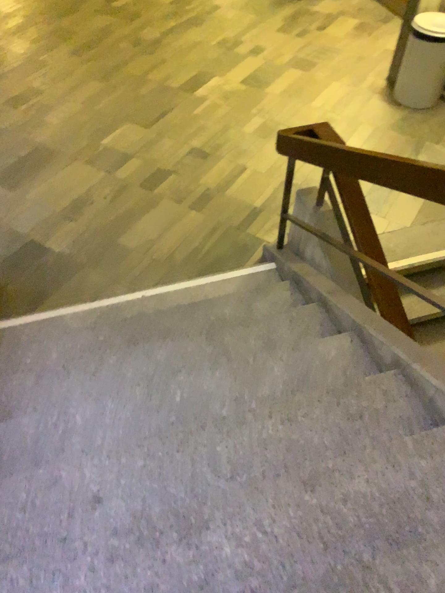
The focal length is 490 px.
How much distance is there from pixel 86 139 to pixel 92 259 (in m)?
1.58

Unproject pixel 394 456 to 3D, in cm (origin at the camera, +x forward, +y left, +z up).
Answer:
(166, -58, -56)

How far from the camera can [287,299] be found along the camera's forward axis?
9.24 ft

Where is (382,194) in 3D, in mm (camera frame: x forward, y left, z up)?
(3816, -1249, 744)

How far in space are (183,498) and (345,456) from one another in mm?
572

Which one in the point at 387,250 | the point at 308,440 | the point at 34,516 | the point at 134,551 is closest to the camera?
the point at 134,551

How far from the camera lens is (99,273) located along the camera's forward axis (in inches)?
133

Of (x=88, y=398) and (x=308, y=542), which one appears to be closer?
(x=308, y=542)

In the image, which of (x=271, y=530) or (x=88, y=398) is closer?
(x=271, y=530)

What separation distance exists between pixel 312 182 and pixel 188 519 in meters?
2.76

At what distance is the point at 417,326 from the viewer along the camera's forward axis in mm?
2295

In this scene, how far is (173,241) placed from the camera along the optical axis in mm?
3615

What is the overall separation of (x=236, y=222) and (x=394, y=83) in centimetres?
248

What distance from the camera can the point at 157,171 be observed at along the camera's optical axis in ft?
13.7

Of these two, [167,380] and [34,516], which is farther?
[167,380]

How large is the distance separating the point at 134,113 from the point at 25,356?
306 centimetres

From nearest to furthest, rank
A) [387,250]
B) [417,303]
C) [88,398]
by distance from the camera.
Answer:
[88,398] < [417,303] < [387,250]

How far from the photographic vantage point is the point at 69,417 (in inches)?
81.1

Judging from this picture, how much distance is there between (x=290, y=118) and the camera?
4746 mm

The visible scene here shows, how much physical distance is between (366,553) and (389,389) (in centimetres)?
75

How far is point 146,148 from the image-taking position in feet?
14.5

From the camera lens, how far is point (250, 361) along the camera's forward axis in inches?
90.7

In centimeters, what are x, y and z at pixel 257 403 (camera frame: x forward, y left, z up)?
(201, -15, -46)
